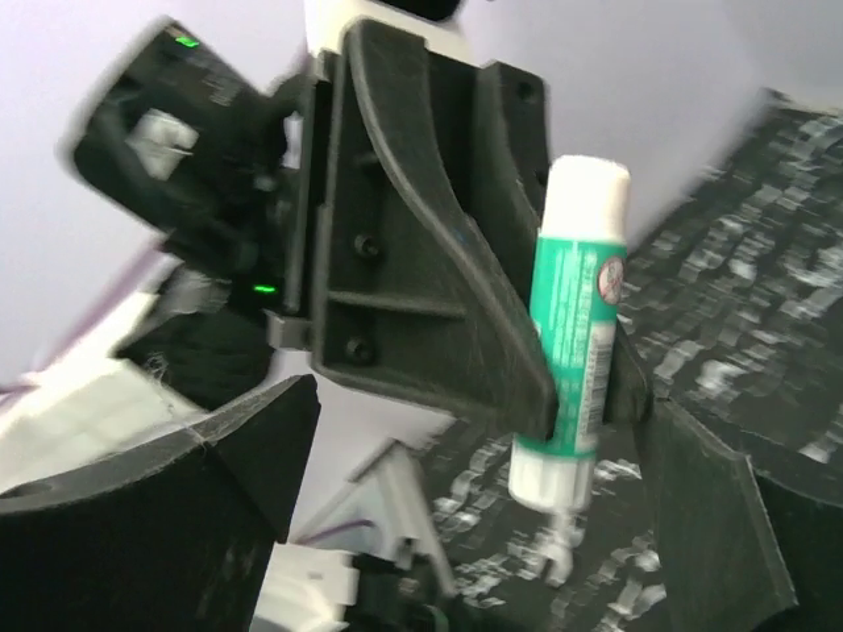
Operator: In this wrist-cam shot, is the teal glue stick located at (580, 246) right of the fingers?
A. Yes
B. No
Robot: A. Yes
